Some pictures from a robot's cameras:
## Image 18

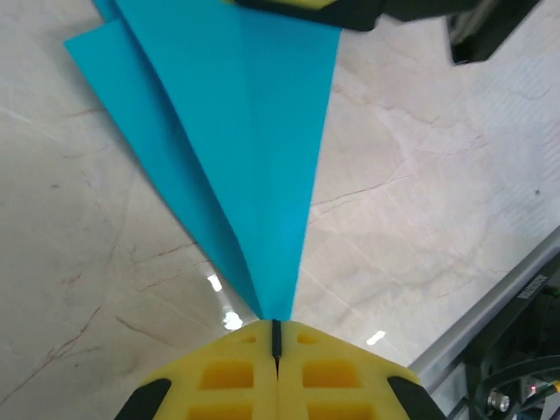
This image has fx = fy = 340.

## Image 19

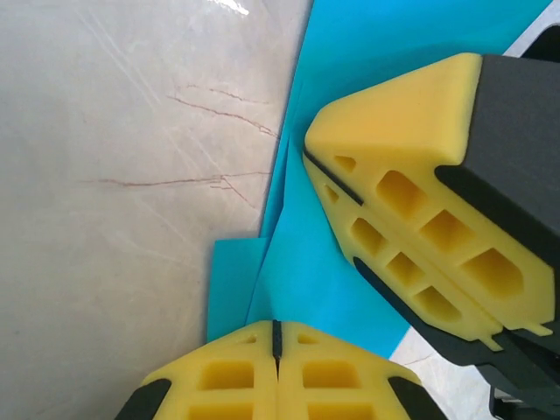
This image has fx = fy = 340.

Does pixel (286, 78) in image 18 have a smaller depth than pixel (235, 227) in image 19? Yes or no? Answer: no
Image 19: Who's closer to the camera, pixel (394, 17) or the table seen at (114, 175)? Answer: table seen at (114, 175)
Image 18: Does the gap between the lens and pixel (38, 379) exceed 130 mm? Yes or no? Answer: no
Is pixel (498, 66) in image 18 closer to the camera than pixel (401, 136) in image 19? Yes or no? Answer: no
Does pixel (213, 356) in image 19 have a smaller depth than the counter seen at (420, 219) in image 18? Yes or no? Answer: yes
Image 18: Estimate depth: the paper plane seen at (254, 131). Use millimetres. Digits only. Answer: 102
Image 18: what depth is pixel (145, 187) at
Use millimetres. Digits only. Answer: 88
